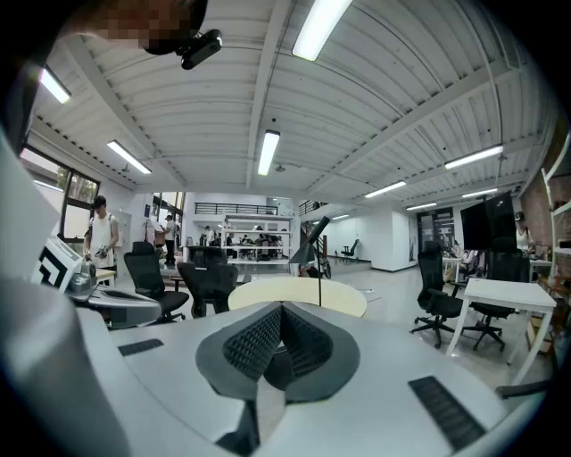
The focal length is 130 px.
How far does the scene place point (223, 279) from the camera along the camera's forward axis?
99.9cm

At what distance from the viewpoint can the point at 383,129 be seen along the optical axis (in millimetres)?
1586

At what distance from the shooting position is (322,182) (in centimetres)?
350.3

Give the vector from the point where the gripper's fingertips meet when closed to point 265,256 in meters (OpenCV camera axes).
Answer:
(-0.512, 0.636, 3.921)

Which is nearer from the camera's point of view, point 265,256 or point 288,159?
point 288,159

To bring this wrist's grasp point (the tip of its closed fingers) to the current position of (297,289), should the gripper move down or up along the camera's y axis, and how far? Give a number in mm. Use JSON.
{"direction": "down", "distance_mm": 450}

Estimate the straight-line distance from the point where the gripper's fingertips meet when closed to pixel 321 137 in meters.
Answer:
2.68

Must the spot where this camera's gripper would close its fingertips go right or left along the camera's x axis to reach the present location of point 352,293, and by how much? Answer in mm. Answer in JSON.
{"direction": "right", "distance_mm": 582}

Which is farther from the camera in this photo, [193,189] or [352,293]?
[193,189]

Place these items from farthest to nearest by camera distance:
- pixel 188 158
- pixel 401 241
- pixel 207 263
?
1. pixel 401 241
2. pixel 188 158
3. pixel 207 263

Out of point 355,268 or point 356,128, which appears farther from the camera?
point 355,268

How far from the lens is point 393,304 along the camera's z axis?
1.99 m

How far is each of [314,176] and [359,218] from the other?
3.47 meters

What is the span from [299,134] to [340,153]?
3.344 feet

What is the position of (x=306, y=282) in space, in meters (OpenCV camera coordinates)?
(0.250, 0.511, 1.365)

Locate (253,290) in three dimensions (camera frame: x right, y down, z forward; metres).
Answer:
(-0.245, 0.483, 1.093)

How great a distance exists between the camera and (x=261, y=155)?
6.657 ft

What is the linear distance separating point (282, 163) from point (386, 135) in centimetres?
214.2

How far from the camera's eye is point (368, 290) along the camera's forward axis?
9.448ft

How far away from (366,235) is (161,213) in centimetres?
941.8

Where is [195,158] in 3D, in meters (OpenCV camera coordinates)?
(-1.910, -1.661, 2.460)

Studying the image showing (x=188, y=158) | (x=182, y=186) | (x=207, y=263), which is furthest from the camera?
(x=182, y=186)

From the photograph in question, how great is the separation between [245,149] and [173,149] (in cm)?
150.0

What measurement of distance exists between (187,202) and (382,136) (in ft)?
24.19

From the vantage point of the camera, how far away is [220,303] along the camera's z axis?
1070 millimetres

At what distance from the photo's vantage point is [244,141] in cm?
212.8

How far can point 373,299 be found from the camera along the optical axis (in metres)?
2.37
